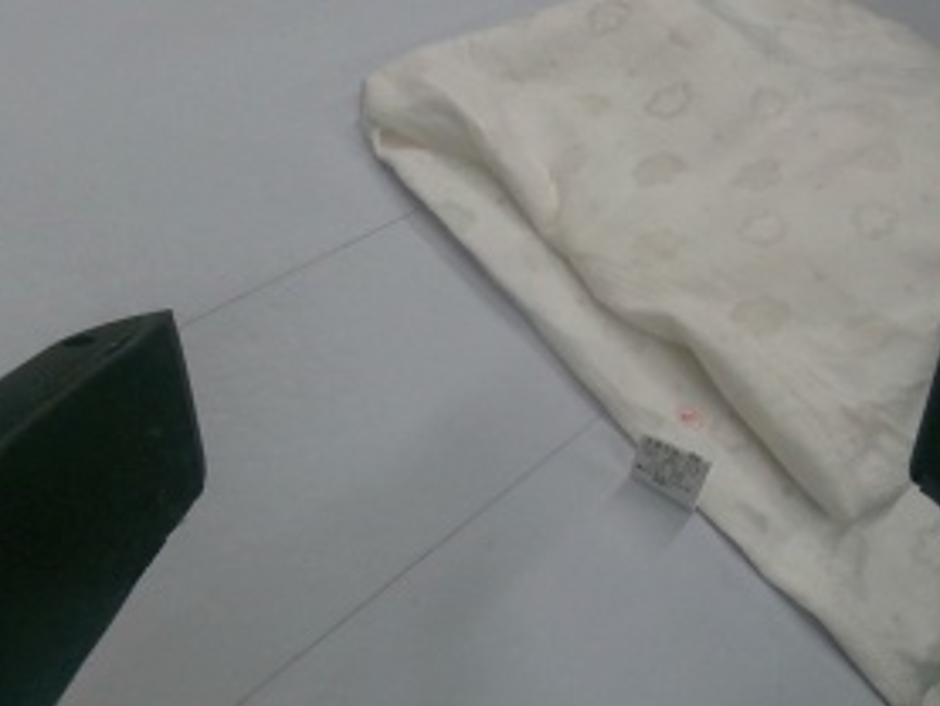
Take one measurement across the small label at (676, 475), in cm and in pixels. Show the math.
Real span ≈ 1.9 cm
Opposite edges: (635, 459), (701, 486)
Span in the image = √((701 − 635)² + (486 − 459)²) = 71 px
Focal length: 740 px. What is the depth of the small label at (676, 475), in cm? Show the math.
Depth = focal length × real span / span in the image = 740 × 1.9 / 71 = 19.8 cm
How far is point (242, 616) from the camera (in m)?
0.167
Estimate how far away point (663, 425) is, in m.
0.215
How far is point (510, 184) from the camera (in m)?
0.249
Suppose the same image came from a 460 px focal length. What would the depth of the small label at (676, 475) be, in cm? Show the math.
Depth = focal length × real span / span in the image = 460 × 1.9 / 71 = 12.3 cm
